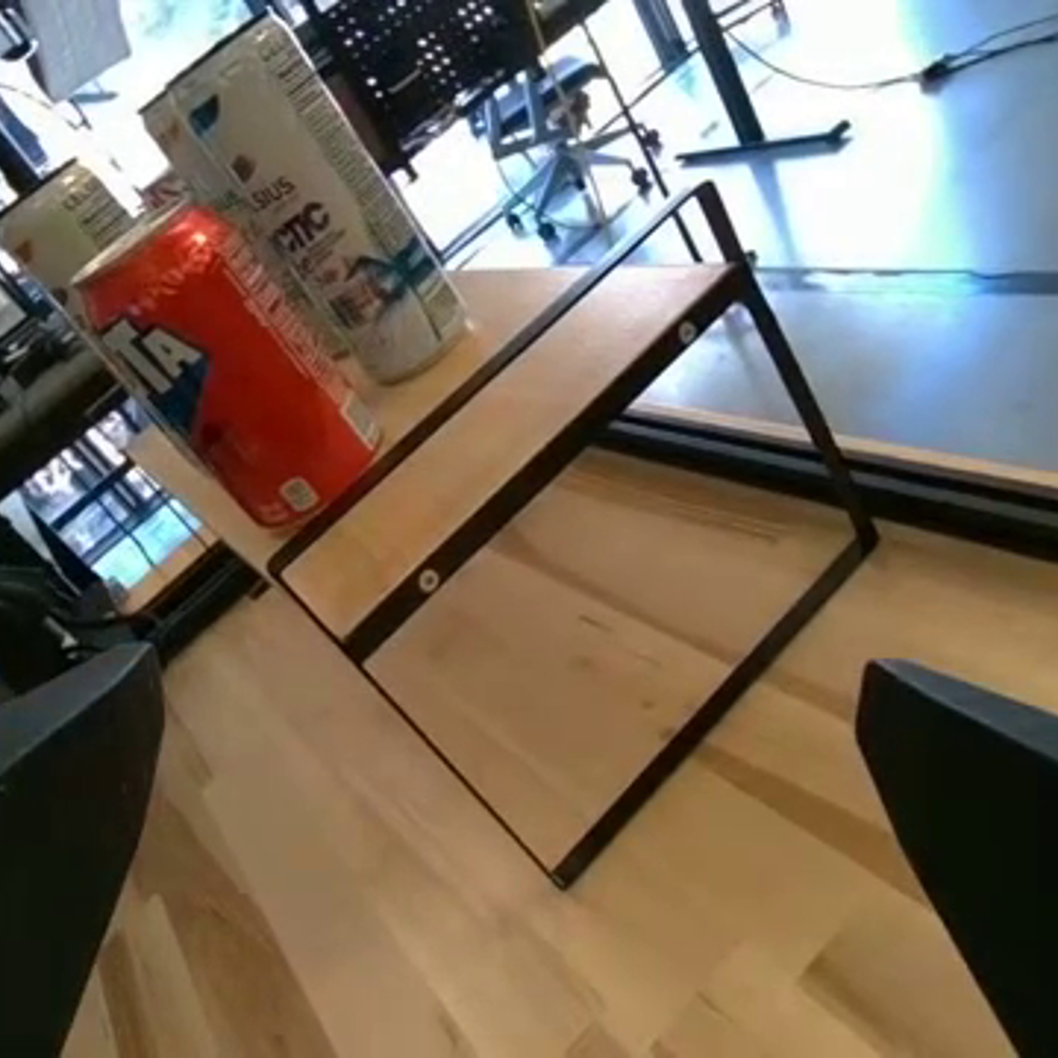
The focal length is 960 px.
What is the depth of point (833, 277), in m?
2.432
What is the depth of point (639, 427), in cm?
56.2
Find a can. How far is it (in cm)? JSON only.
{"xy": [245, 121], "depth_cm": 37.7}
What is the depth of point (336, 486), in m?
0.373
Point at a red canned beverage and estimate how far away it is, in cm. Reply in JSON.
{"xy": [207, 339], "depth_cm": 33.4}
